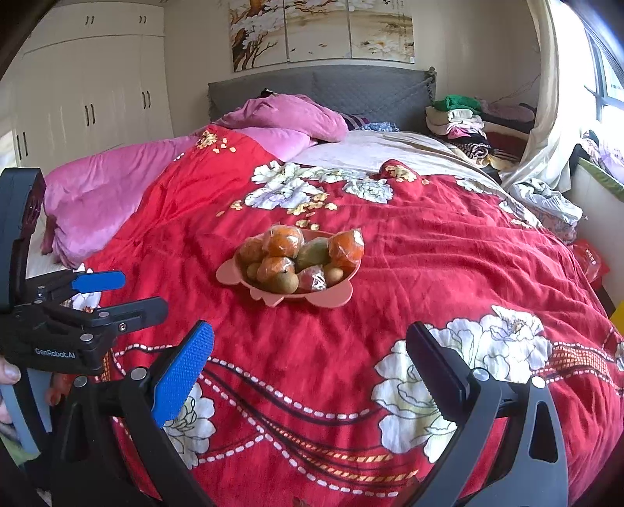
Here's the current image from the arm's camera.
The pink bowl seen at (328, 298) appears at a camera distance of 9 inches.
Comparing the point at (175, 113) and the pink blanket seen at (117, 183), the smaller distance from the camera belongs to the pink blanket seen at (117, 183).
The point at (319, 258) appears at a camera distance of 10 inches.
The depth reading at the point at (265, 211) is 16 inches.
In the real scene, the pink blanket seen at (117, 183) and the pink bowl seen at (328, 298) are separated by 21 inches, point to point.
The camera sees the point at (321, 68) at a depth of 63 inches.
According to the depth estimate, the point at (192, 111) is 83 inches from the camera.
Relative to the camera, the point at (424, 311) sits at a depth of 8 inches.
